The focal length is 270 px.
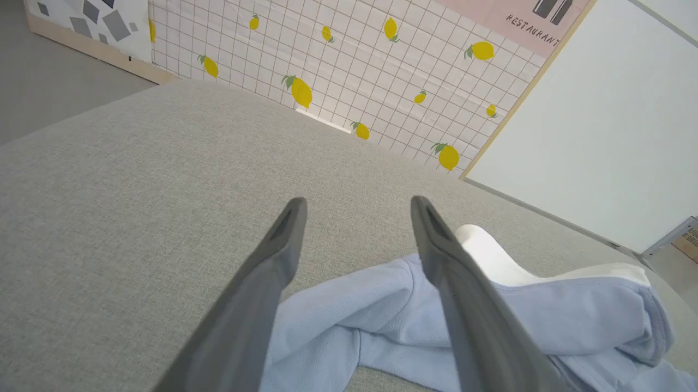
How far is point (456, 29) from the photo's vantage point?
0.77m

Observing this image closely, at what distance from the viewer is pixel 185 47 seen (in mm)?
913

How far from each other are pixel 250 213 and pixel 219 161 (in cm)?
8.2

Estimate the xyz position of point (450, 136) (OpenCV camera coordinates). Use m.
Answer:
(0.361, -0.181, 0.945)

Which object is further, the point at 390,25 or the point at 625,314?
the point at 390,25

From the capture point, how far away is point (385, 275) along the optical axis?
18.8 cm

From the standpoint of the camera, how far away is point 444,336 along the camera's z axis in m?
0.20

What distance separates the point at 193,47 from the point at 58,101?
1.468 ft

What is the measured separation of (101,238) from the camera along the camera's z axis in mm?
189

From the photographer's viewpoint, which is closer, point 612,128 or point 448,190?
point 448,190

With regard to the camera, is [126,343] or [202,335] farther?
[126,343]

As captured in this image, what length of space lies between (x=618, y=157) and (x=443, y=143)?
0.77m

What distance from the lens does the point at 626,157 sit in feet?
3.40

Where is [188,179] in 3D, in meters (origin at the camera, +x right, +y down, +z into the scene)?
(-0.155, -0.007, 0.256)

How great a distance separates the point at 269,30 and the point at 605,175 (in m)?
1.45

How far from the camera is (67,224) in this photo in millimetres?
189

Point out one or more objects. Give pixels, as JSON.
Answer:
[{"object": "garment", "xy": [349, 321]}]

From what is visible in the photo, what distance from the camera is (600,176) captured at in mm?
1103
